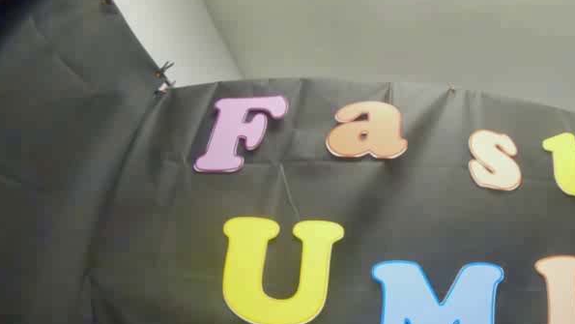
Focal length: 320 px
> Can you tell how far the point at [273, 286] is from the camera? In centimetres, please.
~76cm.
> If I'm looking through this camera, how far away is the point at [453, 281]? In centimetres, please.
~66cm.
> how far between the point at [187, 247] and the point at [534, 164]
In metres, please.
~1.16m.
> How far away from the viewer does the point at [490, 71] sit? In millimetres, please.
~1985mm.
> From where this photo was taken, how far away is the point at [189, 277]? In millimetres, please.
~815mm.
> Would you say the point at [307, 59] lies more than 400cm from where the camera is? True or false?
False.
